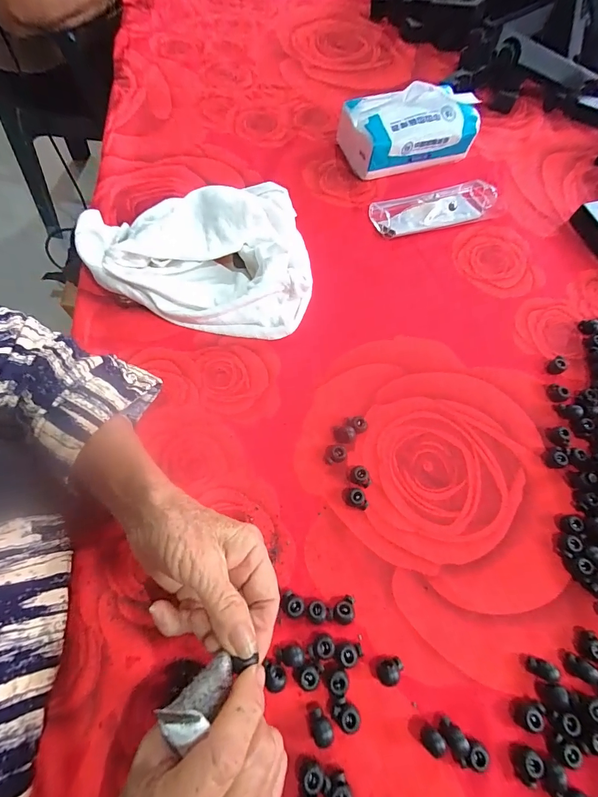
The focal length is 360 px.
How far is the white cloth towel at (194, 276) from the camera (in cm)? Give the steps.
Edges: (78, 254), (309, 255)
Actual size ≈ 23.6 cm
Size in the image = sqrt((309 - 78)^2 + (255 - 254)^2) = 231 px
Depth = focal length * actual size / size in the image = 360 * 23.6 / 231 = 36.8 cm
